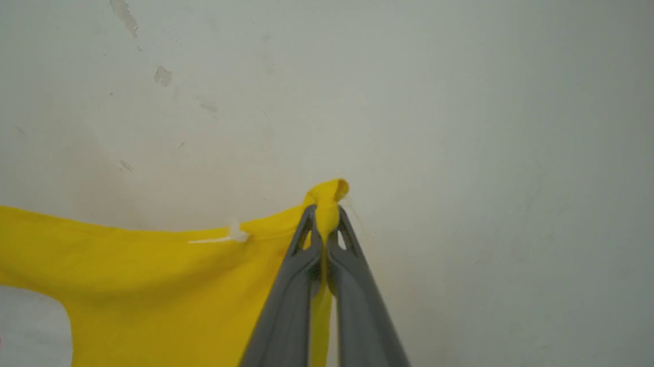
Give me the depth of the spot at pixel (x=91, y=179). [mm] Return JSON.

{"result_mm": 298}

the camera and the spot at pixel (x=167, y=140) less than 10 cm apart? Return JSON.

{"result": false}

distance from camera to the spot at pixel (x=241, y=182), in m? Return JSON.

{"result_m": 0.283}

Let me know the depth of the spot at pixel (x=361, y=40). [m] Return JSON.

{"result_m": 0.258}

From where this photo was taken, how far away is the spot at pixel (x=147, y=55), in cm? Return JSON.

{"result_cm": 27.1}

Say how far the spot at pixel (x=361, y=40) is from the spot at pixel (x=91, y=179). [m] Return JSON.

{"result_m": 0.320}

